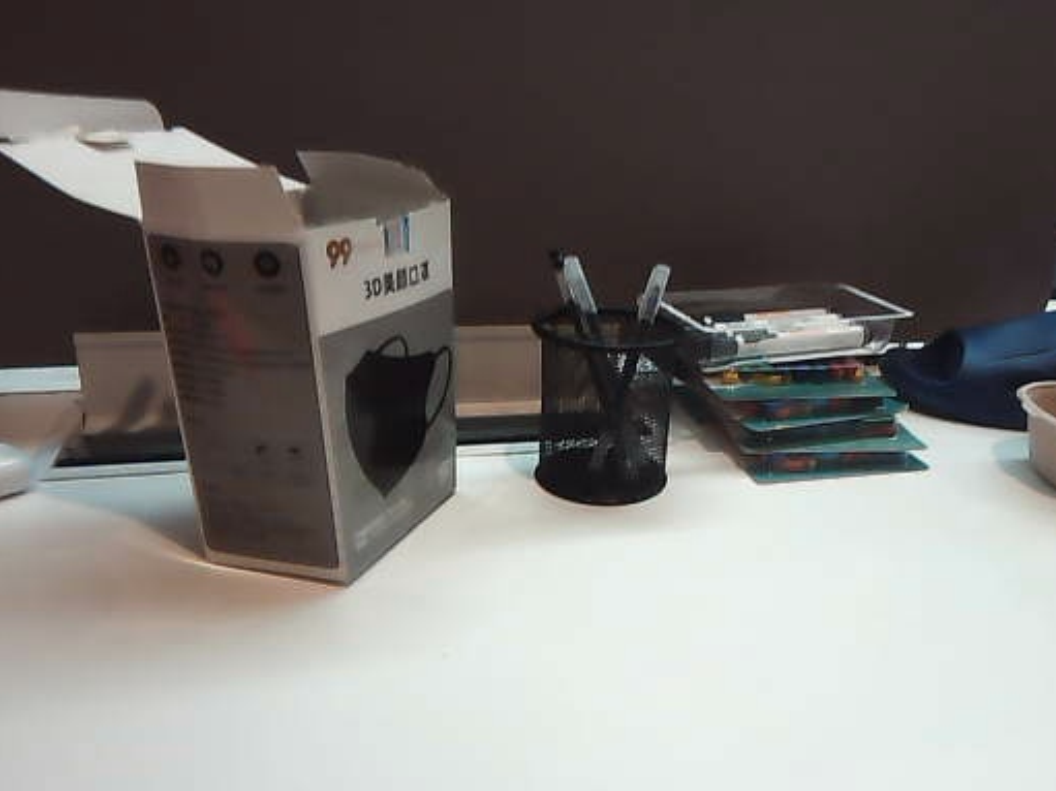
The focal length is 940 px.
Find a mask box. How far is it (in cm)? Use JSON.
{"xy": [304, 298], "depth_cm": 40.1}
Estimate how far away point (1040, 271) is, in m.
0.84
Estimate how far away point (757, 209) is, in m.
0.74
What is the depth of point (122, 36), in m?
0.58
